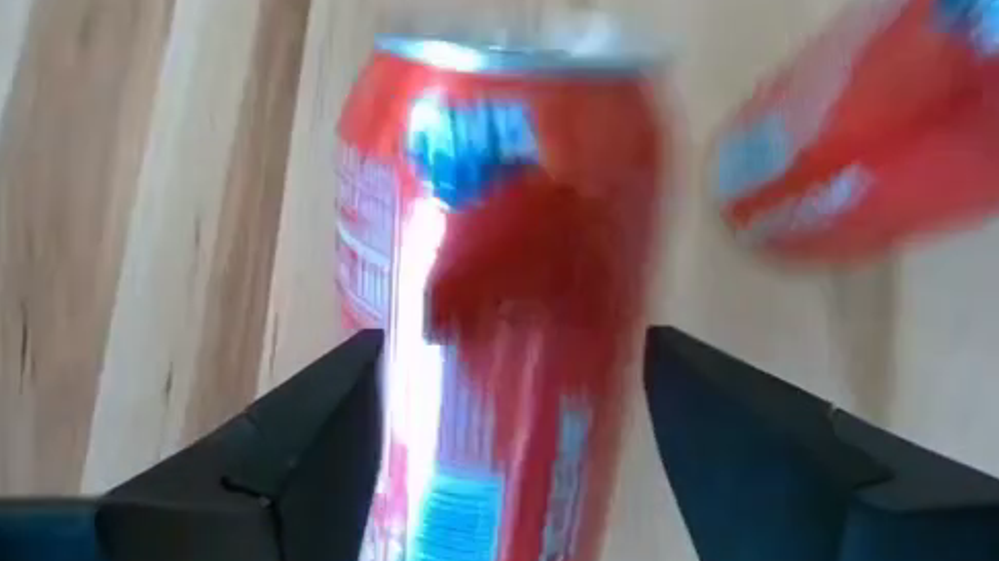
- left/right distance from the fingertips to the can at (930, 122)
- Probably 87mm to the right.
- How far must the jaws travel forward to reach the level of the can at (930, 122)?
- Approximately 41mm.
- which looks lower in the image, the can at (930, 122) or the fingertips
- The fingertips are lower in the image.
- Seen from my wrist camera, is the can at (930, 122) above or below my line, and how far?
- Estimate: 32mm up.
